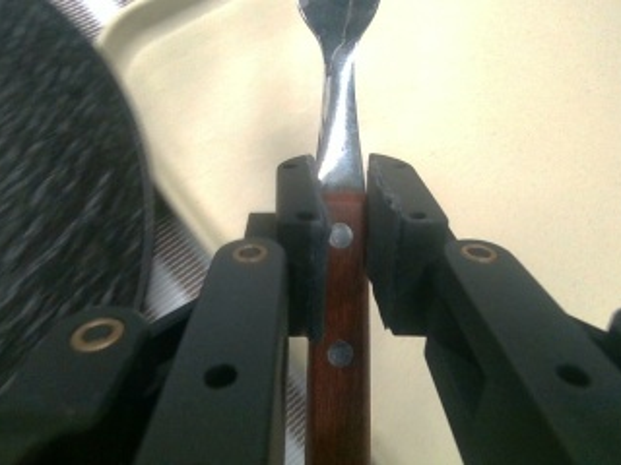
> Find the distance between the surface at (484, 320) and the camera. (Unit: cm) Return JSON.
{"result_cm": 6.3}
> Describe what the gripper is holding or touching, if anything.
The gripper is holding a metal utensil by its brown wooden handle.
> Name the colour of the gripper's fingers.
Black or dark grey
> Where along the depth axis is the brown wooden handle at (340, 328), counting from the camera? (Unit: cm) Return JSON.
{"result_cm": 10.0}
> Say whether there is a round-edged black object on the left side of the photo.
Yes, a black object with a curved edge is on the left side.
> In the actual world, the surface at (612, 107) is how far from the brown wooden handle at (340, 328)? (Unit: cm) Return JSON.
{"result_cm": 18.7}
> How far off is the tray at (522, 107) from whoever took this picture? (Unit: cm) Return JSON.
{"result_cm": 18.8}
